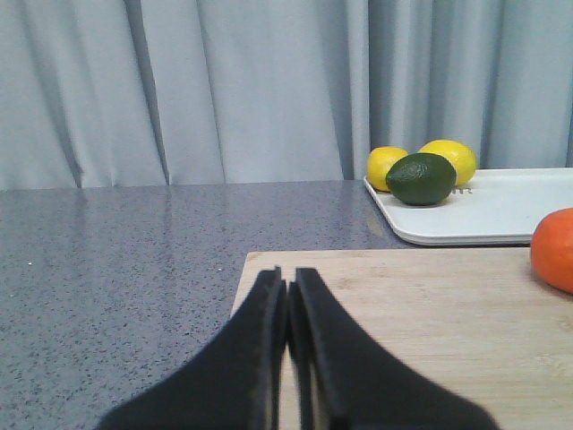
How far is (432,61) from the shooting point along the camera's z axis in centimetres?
70.6

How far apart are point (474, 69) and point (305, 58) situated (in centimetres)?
26.0

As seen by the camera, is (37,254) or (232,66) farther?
(232,66)

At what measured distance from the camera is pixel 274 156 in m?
0.700

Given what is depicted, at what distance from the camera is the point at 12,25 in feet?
2.062

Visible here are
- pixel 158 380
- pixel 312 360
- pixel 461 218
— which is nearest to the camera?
pixel 312 360

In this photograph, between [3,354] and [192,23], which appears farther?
[192,23]

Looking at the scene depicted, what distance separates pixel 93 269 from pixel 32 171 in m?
0.375

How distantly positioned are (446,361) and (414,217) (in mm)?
286

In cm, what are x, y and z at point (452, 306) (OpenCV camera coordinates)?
(11.1, 7.5, 29.6)

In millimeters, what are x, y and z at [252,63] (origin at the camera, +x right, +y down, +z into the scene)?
(-52, -198, 661)

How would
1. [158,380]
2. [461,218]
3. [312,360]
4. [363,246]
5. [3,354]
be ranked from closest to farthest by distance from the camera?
[312,360]
[158,380]
[3,354]
[363,246]
[461,218]

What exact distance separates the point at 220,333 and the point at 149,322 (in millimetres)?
257

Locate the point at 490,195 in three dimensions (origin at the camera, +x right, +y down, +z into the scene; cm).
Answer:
(27.0, 0.1, 58.9)

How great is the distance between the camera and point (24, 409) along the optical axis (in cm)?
23.8

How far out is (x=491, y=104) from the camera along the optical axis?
0.719 m

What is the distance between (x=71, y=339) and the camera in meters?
0.302

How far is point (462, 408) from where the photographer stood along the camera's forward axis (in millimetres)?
60

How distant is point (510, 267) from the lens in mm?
352

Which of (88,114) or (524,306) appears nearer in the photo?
(524,306)

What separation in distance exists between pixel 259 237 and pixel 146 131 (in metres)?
0.311

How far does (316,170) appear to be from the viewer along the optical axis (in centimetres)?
70.6

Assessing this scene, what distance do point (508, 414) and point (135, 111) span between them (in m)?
0.612
